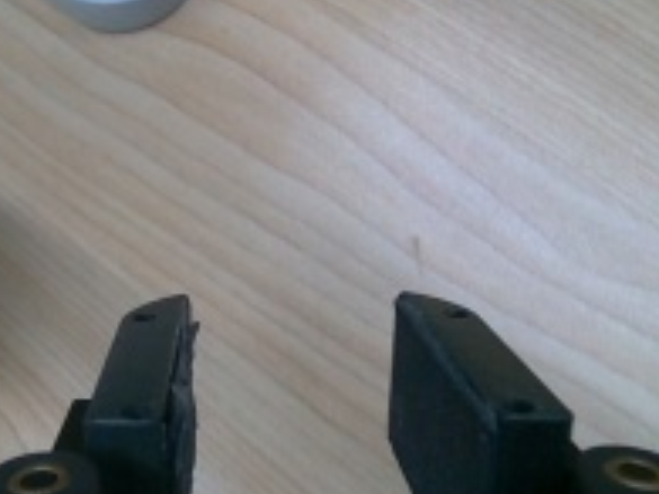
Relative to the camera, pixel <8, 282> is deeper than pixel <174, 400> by 9.5 cm.
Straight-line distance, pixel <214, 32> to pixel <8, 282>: 8.5 cm.
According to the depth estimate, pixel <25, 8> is 19.5 cm from the camera.
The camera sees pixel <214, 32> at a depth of 19.7 cm.
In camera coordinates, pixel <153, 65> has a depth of 19.3 cm.
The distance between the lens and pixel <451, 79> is 19.8 cm.
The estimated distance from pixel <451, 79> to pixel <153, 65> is 7.7 cm.
